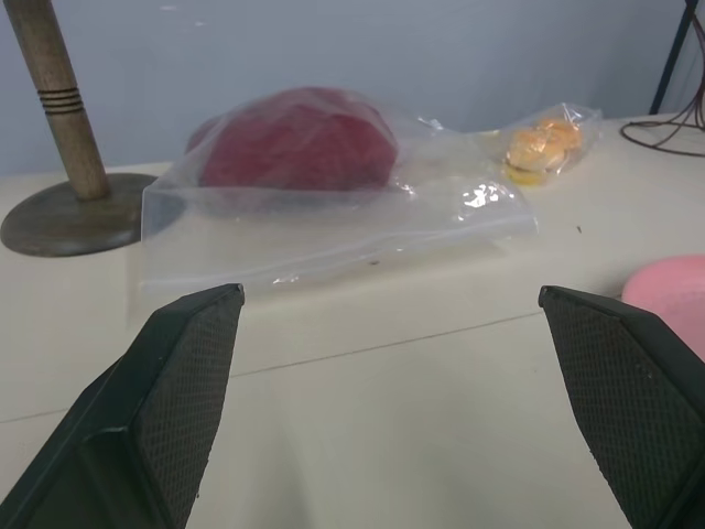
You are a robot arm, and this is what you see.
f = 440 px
- whether the surface at [377, 337] is farther from the viewer than the surface at [616, 488]
Write 1 for yes and 0 for no.
- 1
- The surface at [383, 159] or the surface at [140, 431]: which one is farther away from the camera?
- The surface at [383, 159]
- checking depth order, the surface at [535, 162] or the surface at [201, 157] nearer the camera?
- The surface at [201, 157]
- Camera distance of the surface at [497, 140]?
- 54.6 cm
